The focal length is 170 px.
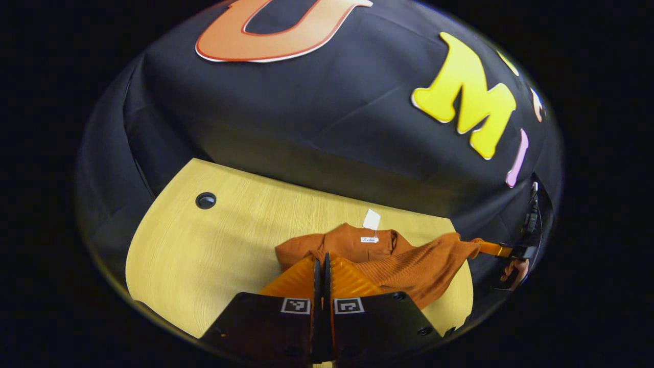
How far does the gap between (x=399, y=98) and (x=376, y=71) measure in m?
0.064

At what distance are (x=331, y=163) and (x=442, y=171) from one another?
281 mm

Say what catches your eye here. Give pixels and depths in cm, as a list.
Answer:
- orange knit garment (357,245): 35.8 cm
- white tag (371,220): 44.9 cm
- pale wooden table (204,250): 24.5 cm

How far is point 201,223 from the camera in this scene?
0.916 feet

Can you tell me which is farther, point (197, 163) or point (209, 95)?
point (197, 163)

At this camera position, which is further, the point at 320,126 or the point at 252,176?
the point at 252,176

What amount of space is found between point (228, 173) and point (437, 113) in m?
0.511

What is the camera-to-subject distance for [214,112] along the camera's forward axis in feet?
0.750

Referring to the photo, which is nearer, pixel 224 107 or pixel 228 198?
pixel 224 107

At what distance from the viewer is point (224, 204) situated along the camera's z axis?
0.333m

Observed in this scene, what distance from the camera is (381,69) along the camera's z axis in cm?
17.3

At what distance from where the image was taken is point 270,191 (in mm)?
402

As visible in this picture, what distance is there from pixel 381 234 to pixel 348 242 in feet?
0.358

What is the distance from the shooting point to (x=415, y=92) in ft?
0.643

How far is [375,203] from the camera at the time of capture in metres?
0.479

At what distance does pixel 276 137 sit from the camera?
11.02 inches

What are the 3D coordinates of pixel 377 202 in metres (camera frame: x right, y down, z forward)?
(0.157, 0.052, 0.473)

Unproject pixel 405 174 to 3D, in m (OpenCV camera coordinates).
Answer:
(0.185, -0.033, 0.341)
